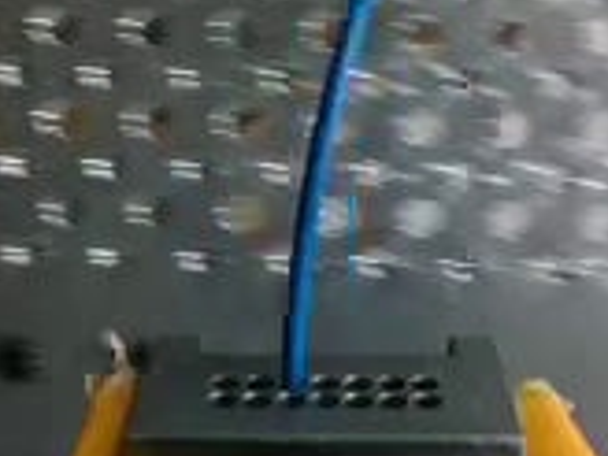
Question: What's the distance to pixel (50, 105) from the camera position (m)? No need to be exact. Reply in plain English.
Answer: Depth: 0.25 m.

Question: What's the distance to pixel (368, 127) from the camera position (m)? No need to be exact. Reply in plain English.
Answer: Depth: 0.25 m.

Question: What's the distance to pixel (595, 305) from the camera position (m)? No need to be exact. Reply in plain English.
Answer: Depth: 0.25 m.

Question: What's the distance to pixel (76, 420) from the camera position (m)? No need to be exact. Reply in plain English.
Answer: Depth: 0.25 m.

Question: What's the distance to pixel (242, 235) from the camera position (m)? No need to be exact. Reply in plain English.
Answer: Depth: 0.25 m.

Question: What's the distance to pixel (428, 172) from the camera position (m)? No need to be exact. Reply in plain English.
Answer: Depth: 0.25 m.

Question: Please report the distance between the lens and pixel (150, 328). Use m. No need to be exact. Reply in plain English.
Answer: Its depth is about 0.25 m.

